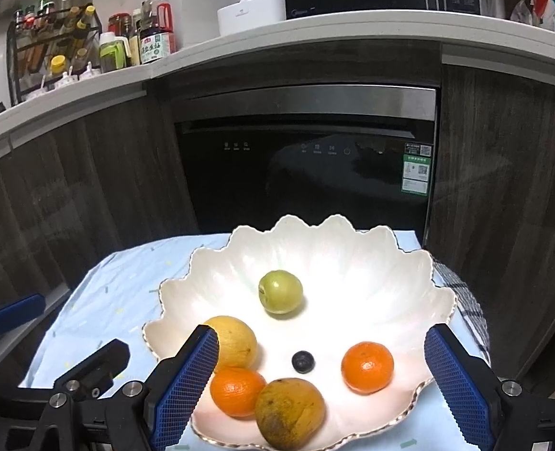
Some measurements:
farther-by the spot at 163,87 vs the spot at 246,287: 29.2 cm
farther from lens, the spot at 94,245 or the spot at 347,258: the spot at 94,245
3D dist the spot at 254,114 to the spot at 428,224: 38.0 cm
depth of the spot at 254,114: 54.2 cm
